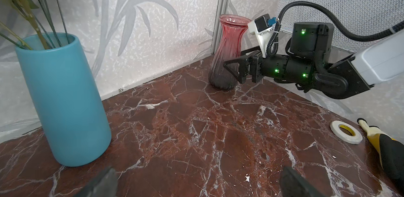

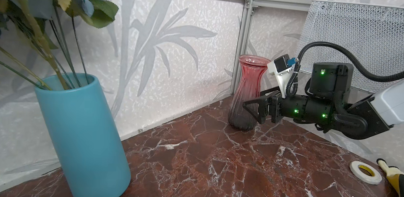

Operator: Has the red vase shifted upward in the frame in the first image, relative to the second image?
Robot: yes
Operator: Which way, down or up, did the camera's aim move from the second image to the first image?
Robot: down
